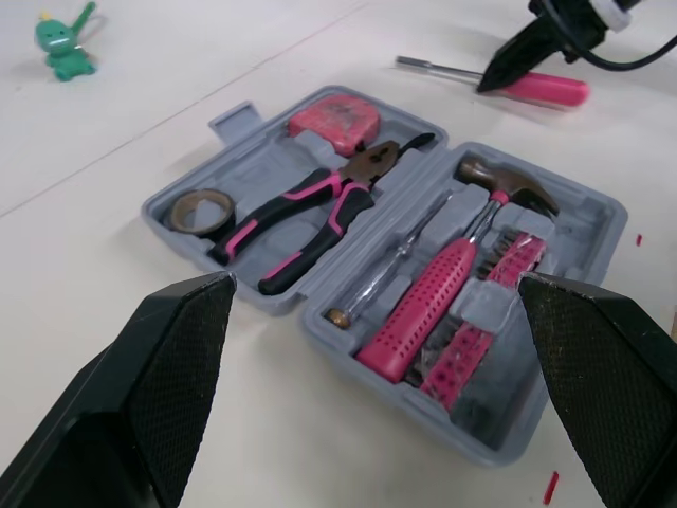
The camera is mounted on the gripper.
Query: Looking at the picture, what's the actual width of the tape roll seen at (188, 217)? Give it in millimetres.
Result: Around 43 mm, I'd say.
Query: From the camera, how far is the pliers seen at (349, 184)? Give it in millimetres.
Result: Depth: 278 mm.
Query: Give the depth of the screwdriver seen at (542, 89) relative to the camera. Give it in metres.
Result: The depth is 0.368 m.
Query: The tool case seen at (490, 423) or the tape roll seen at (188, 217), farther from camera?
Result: That's the tape roll.
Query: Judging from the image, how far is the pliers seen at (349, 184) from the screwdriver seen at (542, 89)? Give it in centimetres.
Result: They're about 22.0 cm apart.
